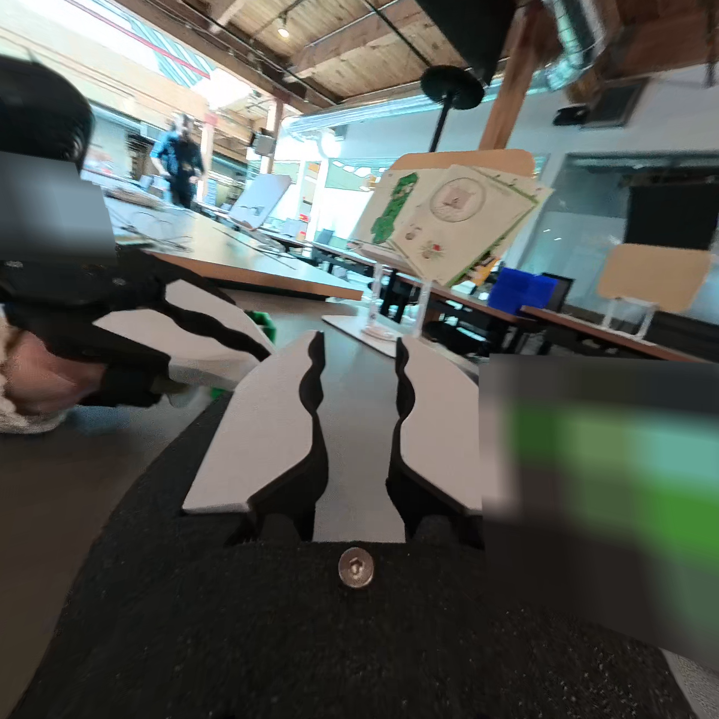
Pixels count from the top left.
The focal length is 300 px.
1. Farther one, point x=295, y=355 or point x=564, y=148?
point x=564, y=148
2. Estimate the distance between the camera and point x=638, y=35. Don't use digits.
one hundred eleven inches
3. Is it point x=101, y=465 or point x=669, y=692 that's closer to the camera?
point x=669, y=692
